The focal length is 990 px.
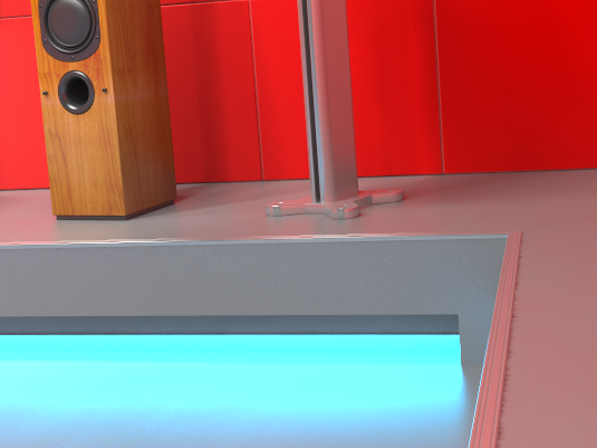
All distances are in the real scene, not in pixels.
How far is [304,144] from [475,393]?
112 cm

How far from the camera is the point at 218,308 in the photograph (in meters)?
1.99

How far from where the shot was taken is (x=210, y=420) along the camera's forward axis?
1.72 metres

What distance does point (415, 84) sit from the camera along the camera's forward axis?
2.59m

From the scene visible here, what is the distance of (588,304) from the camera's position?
1339mm

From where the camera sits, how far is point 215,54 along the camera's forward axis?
8.87 feet

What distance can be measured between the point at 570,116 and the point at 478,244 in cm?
83

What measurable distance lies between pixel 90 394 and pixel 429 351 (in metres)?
0.66

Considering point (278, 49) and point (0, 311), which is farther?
point (278, 49)

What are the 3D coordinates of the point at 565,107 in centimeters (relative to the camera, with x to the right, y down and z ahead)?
(68, -30, 251)

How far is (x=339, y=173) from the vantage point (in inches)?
86.5

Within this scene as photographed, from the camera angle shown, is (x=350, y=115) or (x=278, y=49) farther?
(x=278, y=49)

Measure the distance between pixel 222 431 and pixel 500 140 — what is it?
1.24 m

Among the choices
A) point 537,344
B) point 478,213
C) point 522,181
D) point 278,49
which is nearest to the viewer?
point 537,344

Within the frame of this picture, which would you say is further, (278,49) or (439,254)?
(278,49)

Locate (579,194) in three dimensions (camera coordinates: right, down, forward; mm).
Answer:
(621, -64, 2170)

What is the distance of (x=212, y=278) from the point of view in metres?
1.98

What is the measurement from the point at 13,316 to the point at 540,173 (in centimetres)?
134

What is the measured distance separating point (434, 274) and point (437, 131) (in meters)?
0.81

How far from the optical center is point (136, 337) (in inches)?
87.9

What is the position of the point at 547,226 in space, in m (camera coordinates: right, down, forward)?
(0.47, 0.00, 1.87)

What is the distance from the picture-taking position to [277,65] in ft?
8.75

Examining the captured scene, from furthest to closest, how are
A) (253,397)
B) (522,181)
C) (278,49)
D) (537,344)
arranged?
1. (278,49)
2. (522,181)
3. (253,397)
4. (537,344)
